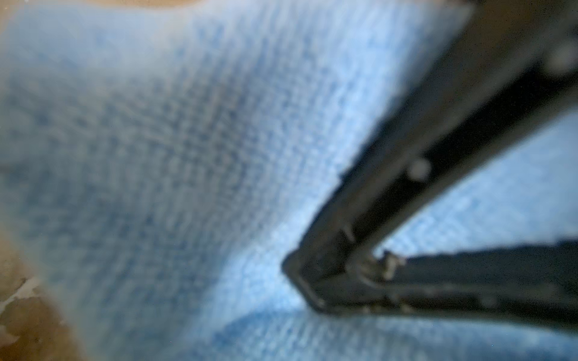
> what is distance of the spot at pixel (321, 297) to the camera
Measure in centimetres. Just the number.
7.3
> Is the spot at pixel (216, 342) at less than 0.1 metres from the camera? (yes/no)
yes
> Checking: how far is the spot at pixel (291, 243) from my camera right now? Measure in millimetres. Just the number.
75
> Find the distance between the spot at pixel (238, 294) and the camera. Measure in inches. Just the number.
2.9
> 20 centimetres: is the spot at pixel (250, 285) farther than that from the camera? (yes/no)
no
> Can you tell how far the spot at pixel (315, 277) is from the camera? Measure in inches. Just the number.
2.9
